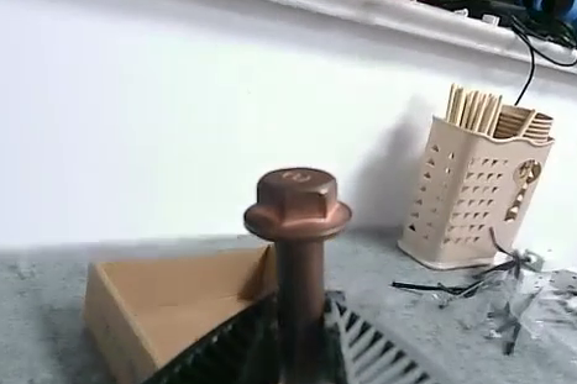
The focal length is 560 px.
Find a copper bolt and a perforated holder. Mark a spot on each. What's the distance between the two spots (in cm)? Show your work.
Copper bolt: at (298, 212), depth ≈ 11.4 cm
Perforated holder: at (477, 178), depth ≈ 64.3 cm
Difference across the image ≈ 19.6 cm
Depth difference = 64.3 − 11.4 = 52.9 cm
Distance = √(difference across the image² + depth difference²) = √(19.6² + 52.9²) = 56.4 cm
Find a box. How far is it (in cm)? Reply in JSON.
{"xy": [150, 308], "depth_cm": 42.2}
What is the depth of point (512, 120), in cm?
69.6
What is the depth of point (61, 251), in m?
0.486
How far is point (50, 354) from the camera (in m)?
0.361
